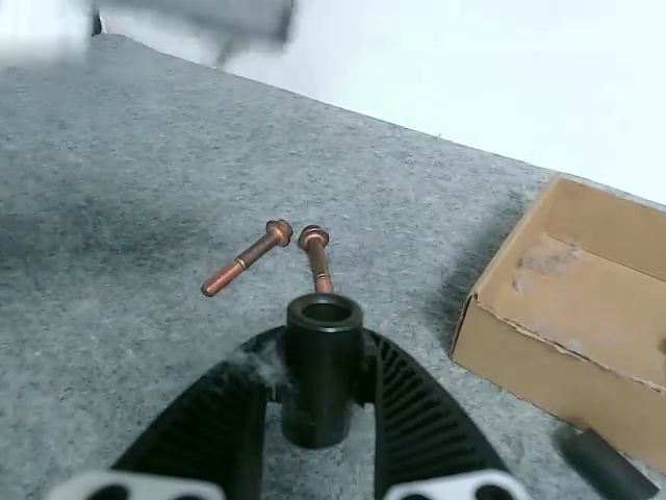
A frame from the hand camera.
Is the upright black sleeve @ (325, 349) more in the foreground than point (93, 425)?
Answer: Yes
Tell me the distance from the camera to point (382, 402). (in mm)
Answer: 99
Which one is closer up, point (93, 335) or point (49, 431)?
Answer: point (49, 431)
I'd like the distance from the camera to point (197, 323). (in mm)
Answer: 269
Determine whether point (209, 172) is positioned farther from the camera than point (67, 286).
Answer: Yes
Please compute the straight-line distance between the upright black sleeve @ (325, 349) and point (93, 425). (in mm)
Answer: 166
